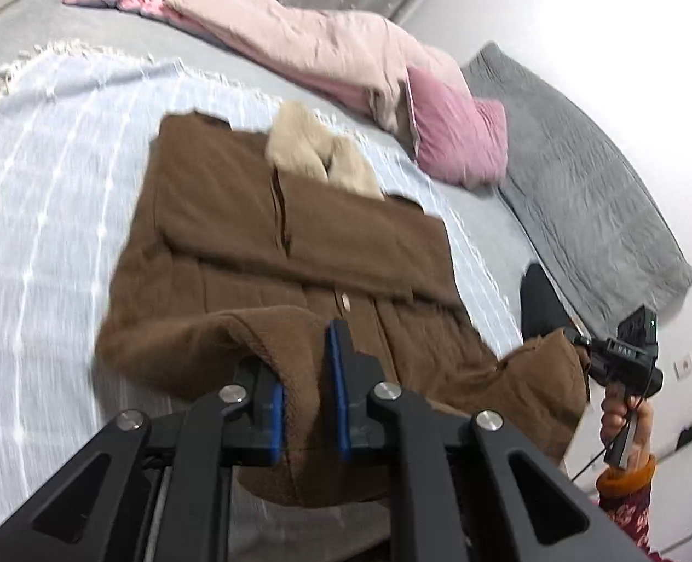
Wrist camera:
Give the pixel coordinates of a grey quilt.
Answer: 584,184
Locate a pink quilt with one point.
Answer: 299,31
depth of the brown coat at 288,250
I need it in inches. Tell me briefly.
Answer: Approximately 14.9 inches.
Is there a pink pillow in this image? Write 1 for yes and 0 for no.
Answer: 1
